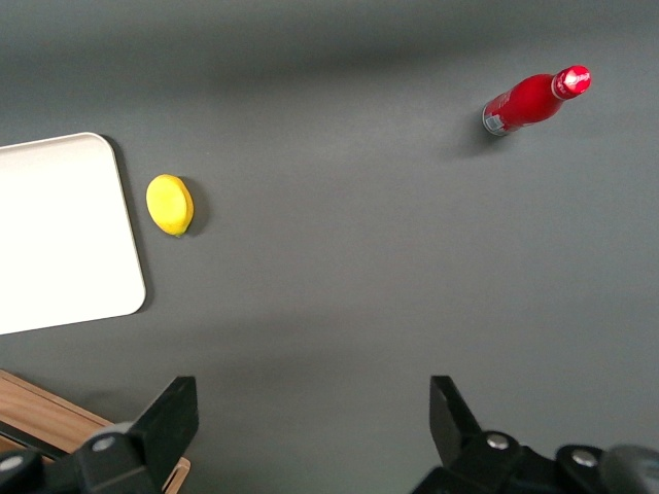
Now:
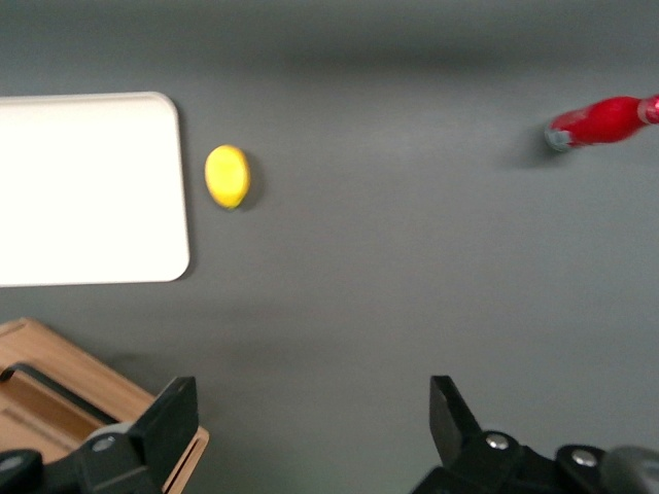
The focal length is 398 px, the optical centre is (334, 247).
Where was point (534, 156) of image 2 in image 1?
[475, 144]
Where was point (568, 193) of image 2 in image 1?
[514, 176]
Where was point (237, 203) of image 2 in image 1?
[183, 229]
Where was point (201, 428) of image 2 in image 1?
[182, 457]
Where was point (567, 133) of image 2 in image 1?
[499, 117]
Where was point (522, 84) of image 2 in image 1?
[451, 74]
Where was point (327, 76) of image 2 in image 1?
[256, 92]
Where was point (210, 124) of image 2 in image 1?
[147, 155]
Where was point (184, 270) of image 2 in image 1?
[143, 301]
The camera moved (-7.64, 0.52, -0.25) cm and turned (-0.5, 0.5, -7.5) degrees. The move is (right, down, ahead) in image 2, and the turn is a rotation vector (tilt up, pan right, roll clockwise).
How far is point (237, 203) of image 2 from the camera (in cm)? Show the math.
In image 1: (183, 229)
Lens distortion: small
With the camera's turn undone = (183, 229) rotated by (0.5, -0.5, 7.5) degrees = (183, 206)
Disparity in x = 183 − 237 = -54 px
Pixels from centre = 183 − 334 = -151 px
Depth = (focal length × move right − pixels from centre × move ahead) ÷ disparity = (398 × (-7.64) − (-151) × (-0.25)) ÷ (-54) = (-3040.72 − 37.75) ÷ (-54) = -3078.47 ÷ (-54) = 57.0 cm
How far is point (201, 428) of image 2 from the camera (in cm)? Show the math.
In image 1: (182, 457)
Lens distortion: small
With the camera's turn undone = (182, 457) rotated by (0.5, -0.5, 7.5) degrees = (153, 432)
Disparity in x = 153 − 201 = -48 px
Pixels from centre = 153 − 334 = -181 px
Depth = (focal length × move right − pixels from centre × move ahead) ÷ disparity = (398 × (-7.64) − (-181) × (-0.25)) ÷ (-48) = (-3040.72 − 45.25) ÷ (-48) = -3085.97 ÷ (-48) = 64.3 cm
